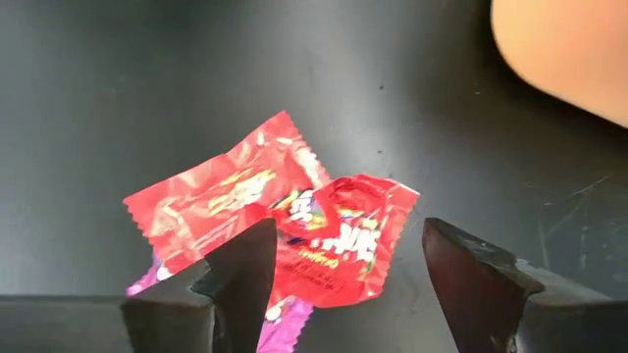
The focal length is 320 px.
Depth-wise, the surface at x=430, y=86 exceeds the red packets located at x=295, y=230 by 2.9 cm.
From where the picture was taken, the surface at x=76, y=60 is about 16.5 cm away.
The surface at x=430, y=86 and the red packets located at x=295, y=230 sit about 10.4 cm from each other.
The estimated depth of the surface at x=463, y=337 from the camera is 8.2 cm.
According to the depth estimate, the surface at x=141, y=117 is 16.2 cm from the camera.
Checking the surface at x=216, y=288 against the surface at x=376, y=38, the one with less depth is the surface at x=216, y=288.
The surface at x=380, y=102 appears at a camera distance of 16.8 cm.
